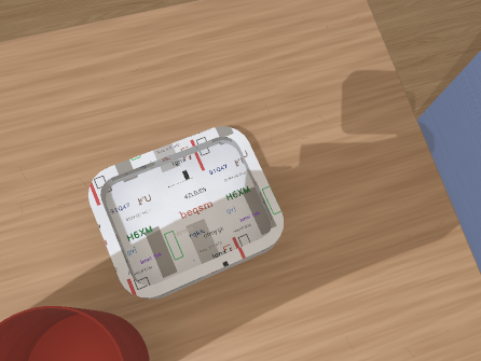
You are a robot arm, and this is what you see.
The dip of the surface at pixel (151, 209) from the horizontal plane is 0°.
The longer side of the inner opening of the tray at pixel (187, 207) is 11 centimetres.
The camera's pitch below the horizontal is 72°.
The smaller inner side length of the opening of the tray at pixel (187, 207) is 8 centimetres.
